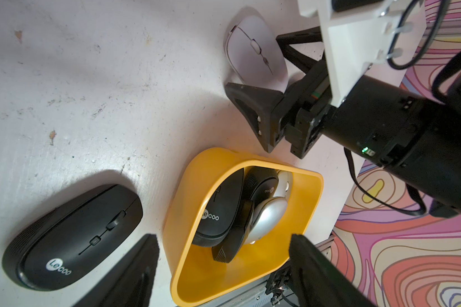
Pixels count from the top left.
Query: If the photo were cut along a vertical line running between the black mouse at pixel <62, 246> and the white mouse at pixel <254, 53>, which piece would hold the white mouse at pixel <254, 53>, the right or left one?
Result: Right
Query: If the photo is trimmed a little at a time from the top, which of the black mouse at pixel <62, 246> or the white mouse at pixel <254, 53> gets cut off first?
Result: The white mouse
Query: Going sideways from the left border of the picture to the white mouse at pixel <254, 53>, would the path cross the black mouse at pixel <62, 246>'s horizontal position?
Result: Yes
